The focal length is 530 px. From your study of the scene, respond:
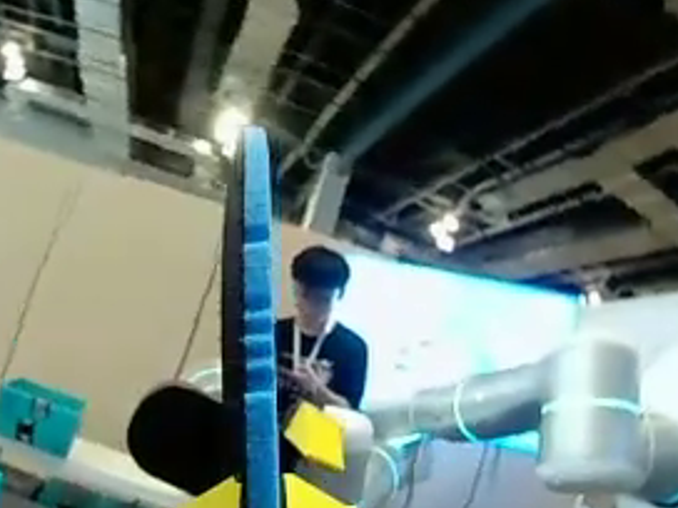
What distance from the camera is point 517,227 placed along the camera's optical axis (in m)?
7.228

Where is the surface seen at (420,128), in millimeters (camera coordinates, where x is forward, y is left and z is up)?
(6130, -984, 1495)

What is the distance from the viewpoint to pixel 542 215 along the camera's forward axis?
6.801 m

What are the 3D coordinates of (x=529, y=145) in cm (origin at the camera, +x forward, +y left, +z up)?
(573.5, -221.9, 124.9)

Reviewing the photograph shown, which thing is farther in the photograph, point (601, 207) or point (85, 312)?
point (601, 207)

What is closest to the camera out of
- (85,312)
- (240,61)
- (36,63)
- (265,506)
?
(265,506)

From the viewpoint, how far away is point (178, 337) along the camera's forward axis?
88.49 inches

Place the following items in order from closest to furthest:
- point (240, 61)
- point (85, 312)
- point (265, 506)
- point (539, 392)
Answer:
point (265, 506)
point (539, 392)
point (85, 312)
point (240, 61)

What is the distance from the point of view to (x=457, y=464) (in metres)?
2.466

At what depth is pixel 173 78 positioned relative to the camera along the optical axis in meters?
6.372

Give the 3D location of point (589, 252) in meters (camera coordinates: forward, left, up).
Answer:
(6.689, -3.462, 0.046)

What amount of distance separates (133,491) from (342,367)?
89.4cm

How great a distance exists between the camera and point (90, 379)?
2124mm

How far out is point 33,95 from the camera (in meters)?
6.497

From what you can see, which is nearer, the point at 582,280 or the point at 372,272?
the point at 372,272

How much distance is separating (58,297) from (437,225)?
19.436 feet

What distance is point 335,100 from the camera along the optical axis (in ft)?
19.836

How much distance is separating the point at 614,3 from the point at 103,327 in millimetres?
4578

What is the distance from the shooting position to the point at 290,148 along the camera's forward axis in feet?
22.700

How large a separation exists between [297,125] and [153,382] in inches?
198.18

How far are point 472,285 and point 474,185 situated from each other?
4.875 metres

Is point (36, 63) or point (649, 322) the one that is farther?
point (36, 63)

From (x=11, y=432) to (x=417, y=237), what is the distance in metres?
6.869
